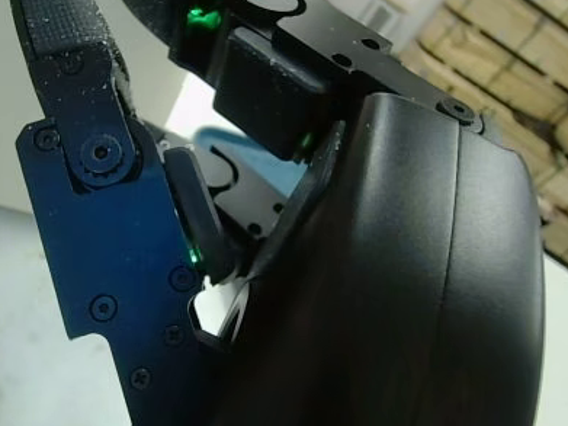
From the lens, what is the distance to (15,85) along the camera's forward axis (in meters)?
0.176

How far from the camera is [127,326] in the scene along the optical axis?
7.1 cm

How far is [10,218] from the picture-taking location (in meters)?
0.201

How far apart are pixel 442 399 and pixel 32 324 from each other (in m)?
0.176

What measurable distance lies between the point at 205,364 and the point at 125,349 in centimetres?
1.3

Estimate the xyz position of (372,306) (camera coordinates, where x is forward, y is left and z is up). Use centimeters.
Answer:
(5.7, -1.1, -1.2)

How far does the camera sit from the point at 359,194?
0.210 ft

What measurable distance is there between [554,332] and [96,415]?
463 millimetres

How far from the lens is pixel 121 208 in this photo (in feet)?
0.234

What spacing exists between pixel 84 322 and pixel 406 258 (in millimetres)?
51

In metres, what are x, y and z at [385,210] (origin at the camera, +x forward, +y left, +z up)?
(0.063, -0.014, 0.000)

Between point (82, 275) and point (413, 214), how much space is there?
5.3 cm

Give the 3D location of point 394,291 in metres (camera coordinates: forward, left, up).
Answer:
(0.058, -0.014, -0.010)

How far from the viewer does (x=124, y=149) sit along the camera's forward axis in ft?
0.234

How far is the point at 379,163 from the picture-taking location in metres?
0.068

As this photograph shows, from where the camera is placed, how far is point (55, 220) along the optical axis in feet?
0.229

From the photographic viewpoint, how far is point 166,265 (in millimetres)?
72
